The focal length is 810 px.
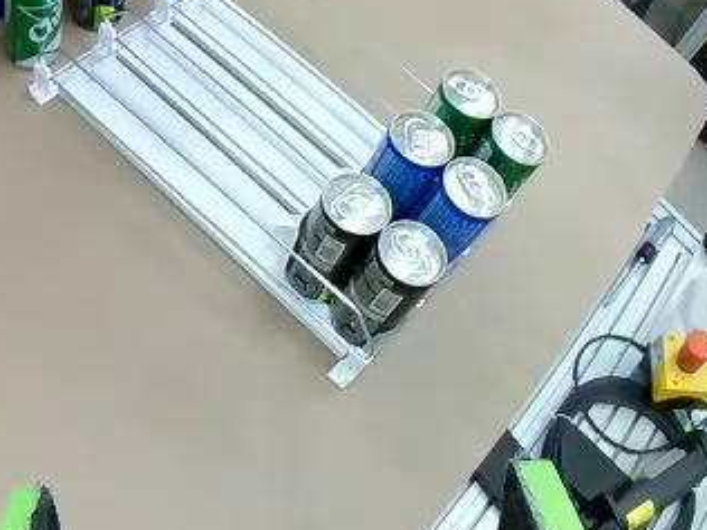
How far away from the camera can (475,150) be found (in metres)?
0.667

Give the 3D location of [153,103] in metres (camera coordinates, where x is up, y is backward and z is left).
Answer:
(0.146, -0.704, 0.178)

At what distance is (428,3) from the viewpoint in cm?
89.9

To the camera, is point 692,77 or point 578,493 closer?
point 578,493

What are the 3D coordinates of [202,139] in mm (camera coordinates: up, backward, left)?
(111, -702, 132)

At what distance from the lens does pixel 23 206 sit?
2.034ft

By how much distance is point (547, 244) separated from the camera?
787 millimetres

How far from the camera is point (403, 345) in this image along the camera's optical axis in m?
0.682

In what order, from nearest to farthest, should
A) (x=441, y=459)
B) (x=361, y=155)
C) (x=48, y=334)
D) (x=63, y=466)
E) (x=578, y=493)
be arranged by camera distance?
1. (x=63, y=466)
2. (x=48, y=334)
3. (x=441, y=459)
4. (x=361, y=155)
5. (x=578, y=493)

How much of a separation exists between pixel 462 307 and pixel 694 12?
2505mm

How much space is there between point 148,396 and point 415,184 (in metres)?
0.255

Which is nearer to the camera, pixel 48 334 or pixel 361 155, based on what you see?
pixel 48 334

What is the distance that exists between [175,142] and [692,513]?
27.40 inches

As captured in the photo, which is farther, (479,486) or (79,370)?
(479,486)

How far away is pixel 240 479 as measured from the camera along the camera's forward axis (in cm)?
58.2

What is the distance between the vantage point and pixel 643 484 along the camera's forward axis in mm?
823

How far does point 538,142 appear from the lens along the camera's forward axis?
0.639 meters

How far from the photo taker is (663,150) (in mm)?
920

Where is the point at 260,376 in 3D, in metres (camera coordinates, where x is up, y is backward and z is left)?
(-0.087, -0.625, 0.071)

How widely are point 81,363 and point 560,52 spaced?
2.186 ft

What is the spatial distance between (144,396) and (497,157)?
33.0 cm

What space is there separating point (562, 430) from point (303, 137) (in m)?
0.418

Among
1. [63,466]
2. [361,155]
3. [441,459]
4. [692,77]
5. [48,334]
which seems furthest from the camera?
[692,77]
